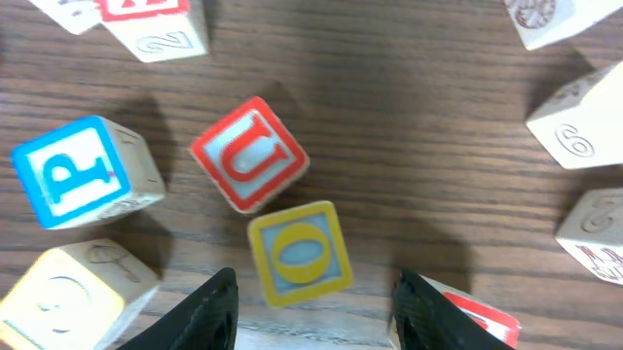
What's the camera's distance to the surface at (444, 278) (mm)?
approx. 137mm
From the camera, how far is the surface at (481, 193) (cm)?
approx. 14.1cm
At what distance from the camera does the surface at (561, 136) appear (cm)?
approx. 13.4cm
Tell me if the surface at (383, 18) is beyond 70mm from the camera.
yes
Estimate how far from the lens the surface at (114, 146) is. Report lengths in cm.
approx. 10.3cm
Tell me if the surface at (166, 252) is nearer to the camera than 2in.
no
